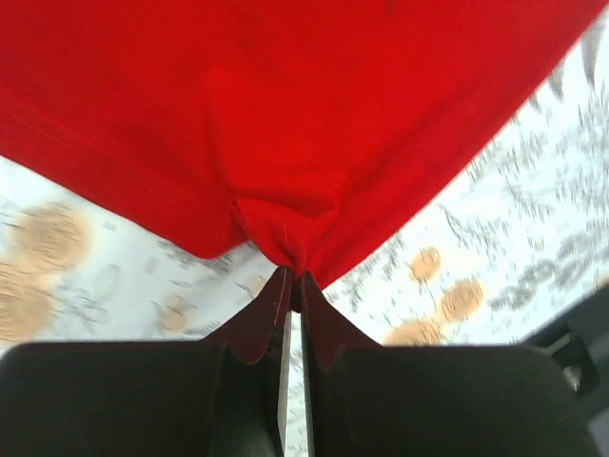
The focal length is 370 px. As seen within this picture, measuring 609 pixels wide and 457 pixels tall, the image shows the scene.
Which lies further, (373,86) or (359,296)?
(359,296)

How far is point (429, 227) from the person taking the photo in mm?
200

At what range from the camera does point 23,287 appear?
0.170 meters

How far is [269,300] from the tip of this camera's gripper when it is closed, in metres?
0.043

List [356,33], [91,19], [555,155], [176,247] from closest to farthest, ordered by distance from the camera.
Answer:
[91,19] < [356,33] < [176,247] < [555,155]

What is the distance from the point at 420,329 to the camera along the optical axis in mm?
227

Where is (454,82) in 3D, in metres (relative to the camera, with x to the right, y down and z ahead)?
(0.073, -0.070, 0.172)

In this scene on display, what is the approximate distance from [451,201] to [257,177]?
0.341 ft

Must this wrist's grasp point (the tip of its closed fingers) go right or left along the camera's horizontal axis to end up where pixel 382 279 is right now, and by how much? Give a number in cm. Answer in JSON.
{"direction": "right", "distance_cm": 4.9}

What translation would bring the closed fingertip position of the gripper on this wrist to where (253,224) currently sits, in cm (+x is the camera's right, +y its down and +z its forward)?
(-1.9, -2.2, 2.3)

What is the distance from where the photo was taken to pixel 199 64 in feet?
0.488

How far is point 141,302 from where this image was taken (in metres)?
0.185

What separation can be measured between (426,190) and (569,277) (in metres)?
0.128

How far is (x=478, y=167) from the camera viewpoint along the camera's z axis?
0.631 ft

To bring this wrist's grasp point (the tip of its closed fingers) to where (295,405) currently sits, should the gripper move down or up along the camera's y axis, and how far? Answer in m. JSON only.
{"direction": "down", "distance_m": 0.089}

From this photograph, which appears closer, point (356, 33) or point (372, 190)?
point (356, 33)

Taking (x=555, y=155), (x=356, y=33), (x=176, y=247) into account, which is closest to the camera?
(x=356, y=33)

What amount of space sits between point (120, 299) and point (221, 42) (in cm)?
12.7

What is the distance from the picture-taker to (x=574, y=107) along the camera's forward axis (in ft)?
0.624

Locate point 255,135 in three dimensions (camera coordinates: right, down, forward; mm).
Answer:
(-18, -43, 165)

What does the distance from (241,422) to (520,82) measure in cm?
19.5

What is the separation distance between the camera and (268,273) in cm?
19.2

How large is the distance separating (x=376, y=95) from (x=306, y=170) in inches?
1.81

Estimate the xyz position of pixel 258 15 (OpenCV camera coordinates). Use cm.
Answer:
(-1.5, -8.5, 14.5)

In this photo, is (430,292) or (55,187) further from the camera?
(430,292)

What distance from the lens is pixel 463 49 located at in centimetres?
16.7

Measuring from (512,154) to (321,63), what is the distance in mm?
113
